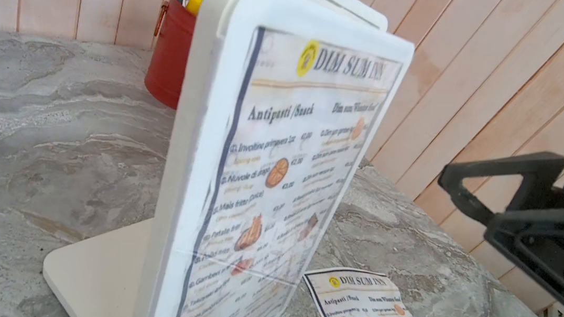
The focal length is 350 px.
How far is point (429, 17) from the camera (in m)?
0.665
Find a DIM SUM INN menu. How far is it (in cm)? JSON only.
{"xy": [313, 95], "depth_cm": 14.0}
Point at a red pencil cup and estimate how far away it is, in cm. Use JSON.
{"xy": [166, 71], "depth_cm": 44.9}
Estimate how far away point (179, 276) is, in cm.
13.4
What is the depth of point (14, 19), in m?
0.455
